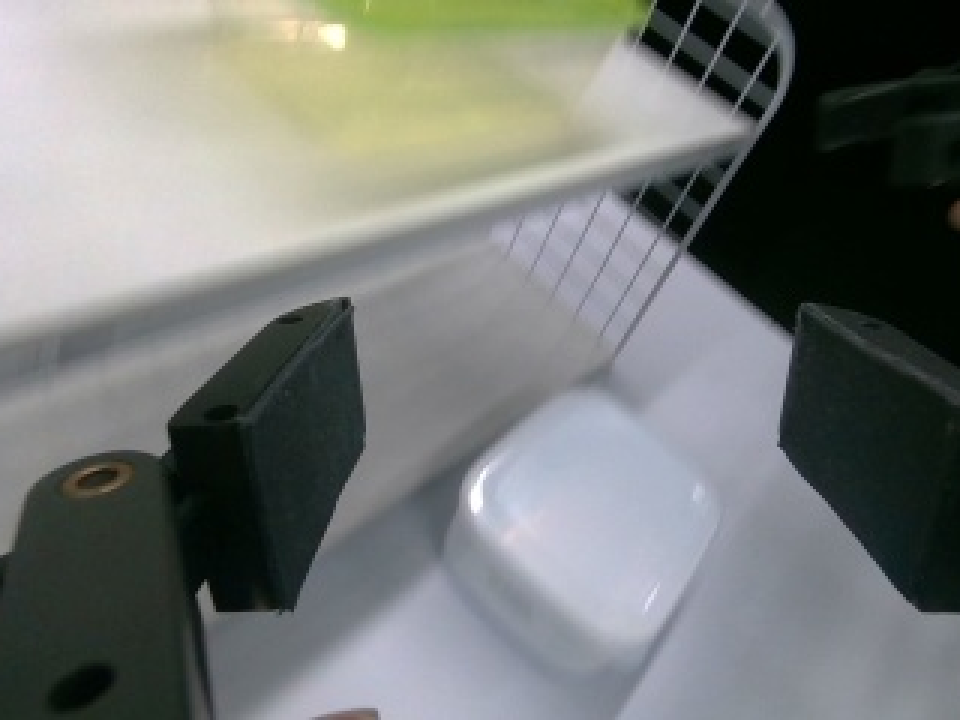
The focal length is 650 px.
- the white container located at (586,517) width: 112 mm.
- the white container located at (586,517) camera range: 314 mm.
